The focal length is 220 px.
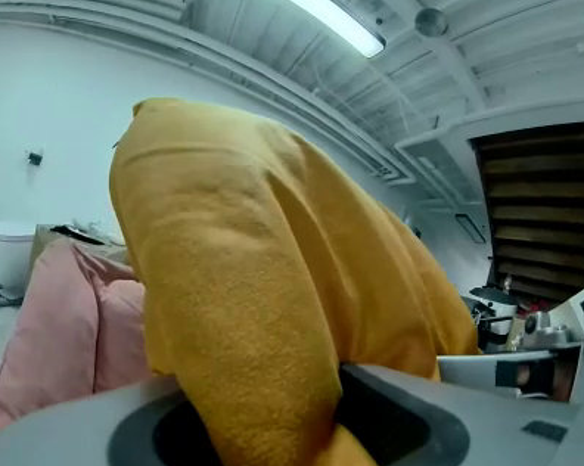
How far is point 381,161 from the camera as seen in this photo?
8.793 ft

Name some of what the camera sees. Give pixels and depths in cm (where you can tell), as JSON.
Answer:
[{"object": "pink seat", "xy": [68, 326]}, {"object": "orange pillow", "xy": [254, 326], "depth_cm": 7.1}]

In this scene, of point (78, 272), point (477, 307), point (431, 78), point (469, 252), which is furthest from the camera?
point (469, 252)

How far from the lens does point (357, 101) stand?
229.2 cm

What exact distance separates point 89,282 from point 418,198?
4.12 metres

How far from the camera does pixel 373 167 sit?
2.90 metres

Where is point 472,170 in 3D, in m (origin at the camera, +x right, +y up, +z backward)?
(2.083, 0.768, -2.174)

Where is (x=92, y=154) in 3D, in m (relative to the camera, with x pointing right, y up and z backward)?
(-1.830, 0.778, -1.608)

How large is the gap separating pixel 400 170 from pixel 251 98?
199.7 cm

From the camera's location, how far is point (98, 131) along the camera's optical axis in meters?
1.62

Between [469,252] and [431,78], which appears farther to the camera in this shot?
[469,252]

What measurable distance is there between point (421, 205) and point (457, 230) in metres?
1.28

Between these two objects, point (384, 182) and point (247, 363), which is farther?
point (384, 182)

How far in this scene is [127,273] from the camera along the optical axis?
371 mm

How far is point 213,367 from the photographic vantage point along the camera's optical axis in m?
0.06

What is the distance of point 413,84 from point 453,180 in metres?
1.50

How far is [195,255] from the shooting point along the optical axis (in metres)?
0.08

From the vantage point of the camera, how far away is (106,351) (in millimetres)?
284
